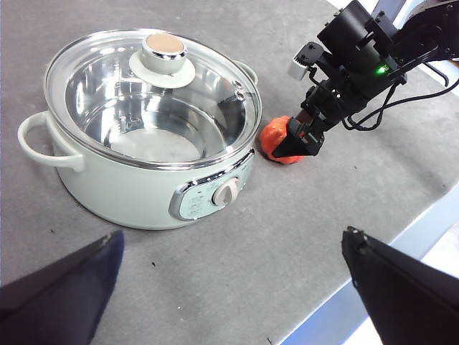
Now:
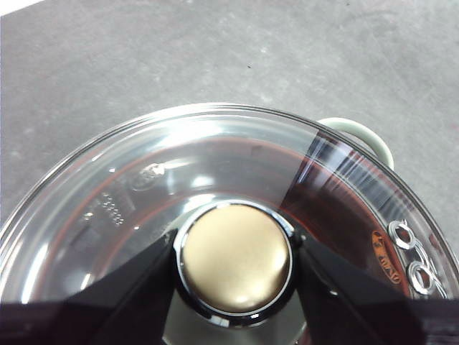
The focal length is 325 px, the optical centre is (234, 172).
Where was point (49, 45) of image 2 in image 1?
[80, 18]
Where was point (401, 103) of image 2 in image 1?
[298, 98]
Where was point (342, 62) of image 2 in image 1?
[269, 70]
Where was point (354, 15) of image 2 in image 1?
[285, 50]
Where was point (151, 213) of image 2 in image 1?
hidden
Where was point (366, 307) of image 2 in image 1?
on the gripper
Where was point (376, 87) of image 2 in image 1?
[286, 87]
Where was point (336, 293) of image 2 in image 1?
on the gripper
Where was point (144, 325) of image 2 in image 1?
on the gripper
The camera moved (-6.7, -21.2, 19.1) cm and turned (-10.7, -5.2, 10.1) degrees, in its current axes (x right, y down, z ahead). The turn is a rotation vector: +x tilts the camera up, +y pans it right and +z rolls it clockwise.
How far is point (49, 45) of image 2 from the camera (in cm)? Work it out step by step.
Match in image 1: (80, 18)
Lens distortion: small
With the camera's turn undone = (80, 18) rotated by (10.7, 5.2, -10.1) degrees = (70, -25)
Disparity in y = -25 - 45 = -70 px
Pixels from centre = -25 - 172 = -197 px
Depth = (focal length × move down - pixels from centre × move ahead) / disparity = (325 × (-21.2) - (-197) × 19.1) / (-70) = (-6890 - (-3762.7)) / (-70) = -3127.3 / (-70) = 44.7 cm
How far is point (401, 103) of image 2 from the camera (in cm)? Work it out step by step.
Match in image 1: (298, 98)
Lens distortion: small
With the camera's turn undone = (298, 98) rotated by (10.7, 5.2, -10.1) degrees = (314, 14)
Disparity in y = 14 - 103 = -89 px
Pixels from centre = 14 - 172 = -158 px
Depth = (focal length × move down - pixels from centre × move ahead) / disparity = (325 × (-21.2) - (-158) × 19.1) / (-89) = (-6890 - (-3017.8)) / (-89) = -3872.2 / (-89) = 43.5 cm
